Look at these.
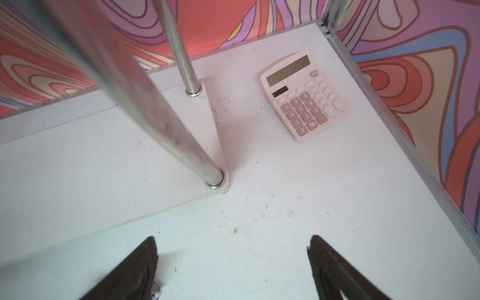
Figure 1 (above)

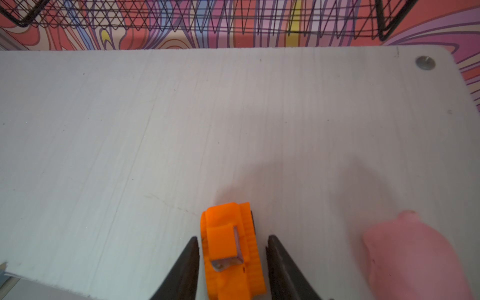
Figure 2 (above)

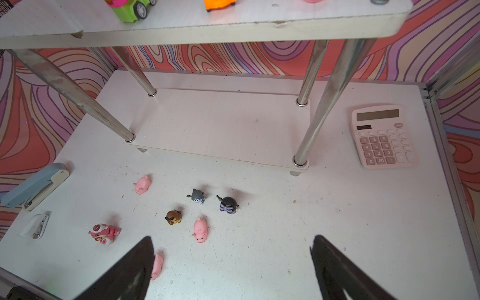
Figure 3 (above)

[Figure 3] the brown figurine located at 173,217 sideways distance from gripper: 14.2 centimetres to the left
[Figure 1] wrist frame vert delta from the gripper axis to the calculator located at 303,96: 2.7 centimetres up
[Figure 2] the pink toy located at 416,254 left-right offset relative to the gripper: 7.5 centimetres to the right
